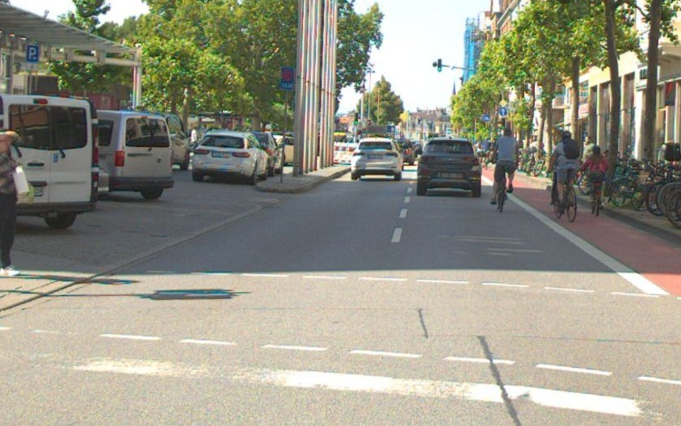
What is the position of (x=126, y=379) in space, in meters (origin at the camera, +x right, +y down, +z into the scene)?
(-1.34, 0.99, 8.40)

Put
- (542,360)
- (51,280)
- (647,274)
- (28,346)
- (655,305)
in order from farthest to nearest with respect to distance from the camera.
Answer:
(647,274)
(51,280)
(655,305)
(28,346)
(542,360)

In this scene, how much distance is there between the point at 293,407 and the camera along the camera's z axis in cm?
737

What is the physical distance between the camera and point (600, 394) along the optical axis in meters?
7.78

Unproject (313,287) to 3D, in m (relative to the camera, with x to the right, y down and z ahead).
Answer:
(-0.28, 0.73, 13.68)

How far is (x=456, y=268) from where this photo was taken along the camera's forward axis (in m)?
15.5

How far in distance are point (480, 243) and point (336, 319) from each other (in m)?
8.30

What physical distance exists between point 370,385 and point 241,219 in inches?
671

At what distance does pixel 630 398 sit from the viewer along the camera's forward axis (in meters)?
7.69

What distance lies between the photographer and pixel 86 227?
21.3m

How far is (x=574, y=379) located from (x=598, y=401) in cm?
71

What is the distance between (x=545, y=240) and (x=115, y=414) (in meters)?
13.8

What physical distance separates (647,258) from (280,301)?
719 cm

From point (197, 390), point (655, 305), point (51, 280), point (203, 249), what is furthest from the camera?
point (203, 249)

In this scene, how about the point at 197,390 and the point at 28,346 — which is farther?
the point at 28,346

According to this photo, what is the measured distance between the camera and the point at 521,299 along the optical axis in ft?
41.2

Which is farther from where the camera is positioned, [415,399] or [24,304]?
[24,304]

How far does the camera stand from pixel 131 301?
12768 millimetres

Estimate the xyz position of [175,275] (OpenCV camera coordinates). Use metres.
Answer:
(-1.87, 0.67, 15.17)

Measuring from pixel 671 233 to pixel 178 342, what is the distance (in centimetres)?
1418

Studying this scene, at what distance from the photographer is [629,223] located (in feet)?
83.8

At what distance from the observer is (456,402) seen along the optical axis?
24.7 feet

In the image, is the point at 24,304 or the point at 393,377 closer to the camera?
the point at 393,377
